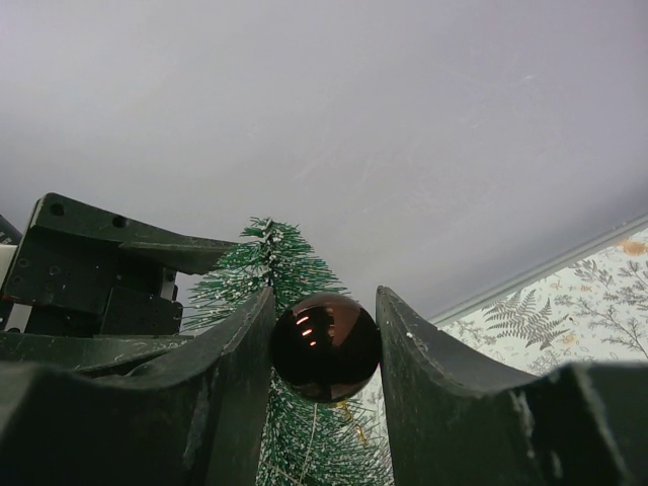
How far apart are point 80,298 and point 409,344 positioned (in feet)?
0.718

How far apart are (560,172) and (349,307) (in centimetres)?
64.8

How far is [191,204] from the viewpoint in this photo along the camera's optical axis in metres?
0.622

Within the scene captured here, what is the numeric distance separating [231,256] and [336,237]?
48.3 cm

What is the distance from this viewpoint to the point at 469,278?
0.712 m

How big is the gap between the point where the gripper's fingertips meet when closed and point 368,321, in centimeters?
4.5

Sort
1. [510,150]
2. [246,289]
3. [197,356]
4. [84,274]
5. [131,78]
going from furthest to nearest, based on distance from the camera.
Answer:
[510,150] > [131,78] > [84,274] > [246,289] > [197,356]

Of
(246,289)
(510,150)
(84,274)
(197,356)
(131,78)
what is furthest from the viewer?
(510,150)

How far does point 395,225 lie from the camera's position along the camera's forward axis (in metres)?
0.657

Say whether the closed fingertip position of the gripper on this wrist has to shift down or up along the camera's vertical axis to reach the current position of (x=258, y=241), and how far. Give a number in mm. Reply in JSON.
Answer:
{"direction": "up", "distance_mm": 22}

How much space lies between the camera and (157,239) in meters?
0.236

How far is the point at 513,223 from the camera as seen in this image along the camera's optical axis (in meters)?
0.668

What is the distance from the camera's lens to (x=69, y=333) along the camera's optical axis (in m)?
0.234

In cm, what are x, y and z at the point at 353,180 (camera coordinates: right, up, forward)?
(4.0, 10.4, 61.9)

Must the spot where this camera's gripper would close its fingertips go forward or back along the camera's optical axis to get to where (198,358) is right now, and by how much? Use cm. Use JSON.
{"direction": "back", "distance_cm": 7.0}

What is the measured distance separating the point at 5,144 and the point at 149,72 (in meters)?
0.241

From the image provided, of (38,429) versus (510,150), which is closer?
(38,429)

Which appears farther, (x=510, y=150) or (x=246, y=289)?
(x=510, y=150)

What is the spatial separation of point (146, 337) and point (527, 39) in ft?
1.976

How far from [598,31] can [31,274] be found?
0.706 m

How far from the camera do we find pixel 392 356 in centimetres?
8.3

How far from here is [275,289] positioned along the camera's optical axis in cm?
17.5

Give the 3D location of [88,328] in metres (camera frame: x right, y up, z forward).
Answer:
(-0.146, -0.050, 0.240)

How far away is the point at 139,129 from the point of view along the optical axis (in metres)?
0.568

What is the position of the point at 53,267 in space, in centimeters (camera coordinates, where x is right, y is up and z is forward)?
(-15.9, -1.2, 22.6)

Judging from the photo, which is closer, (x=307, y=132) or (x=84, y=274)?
(x=84, y=274)

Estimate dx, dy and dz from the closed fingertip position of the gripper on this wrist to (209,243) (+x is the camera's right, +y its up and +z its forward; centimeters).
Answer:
(-6.8, 2.2, 8.5)
